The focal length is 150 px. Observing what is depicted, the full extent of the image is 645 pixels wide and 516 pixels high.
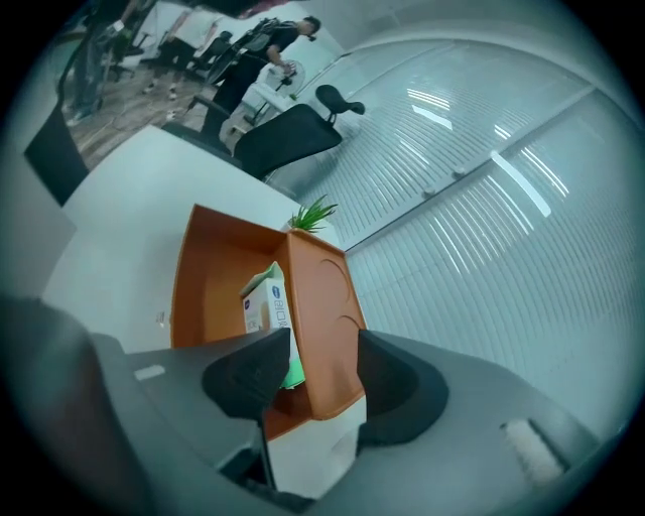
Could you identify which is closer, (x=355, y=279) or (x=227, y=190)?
(x=227, y=190)

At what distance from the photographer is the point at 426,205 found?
36.5 cm

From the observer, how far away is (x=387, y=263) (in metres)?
0.42

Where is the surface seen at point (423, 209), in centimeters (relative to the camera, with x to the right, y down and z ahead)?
(27.9, -13.1, 37.2)

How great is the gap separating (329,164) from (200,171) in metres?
0.68

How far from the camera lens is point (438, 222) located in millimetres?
339

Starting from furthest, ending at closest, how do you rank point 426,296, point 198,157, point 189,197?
1. point 426,296
2. point 198,157
3. point 189,197

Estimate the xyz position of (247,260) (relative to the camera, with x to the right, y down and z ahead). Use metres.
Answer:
(-0.119, 0.007, 0.222)

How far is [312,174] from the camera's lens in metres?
0.83

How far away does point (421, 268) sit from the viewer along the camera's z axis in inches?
13.66

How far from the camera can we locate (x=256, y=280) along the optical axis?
0.18 meters

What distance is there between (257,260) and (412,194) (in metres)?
0.45

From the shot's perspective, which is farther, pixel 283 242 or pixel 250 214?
pixel 250 214

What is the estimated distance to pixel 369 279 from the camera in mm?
446

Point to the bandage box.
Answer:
(270, 307)

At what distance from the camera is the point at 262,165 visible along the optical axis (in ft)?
2.20

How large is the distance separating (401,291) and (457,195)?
0.991 feet

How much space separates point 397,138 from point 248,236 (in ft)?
2.14
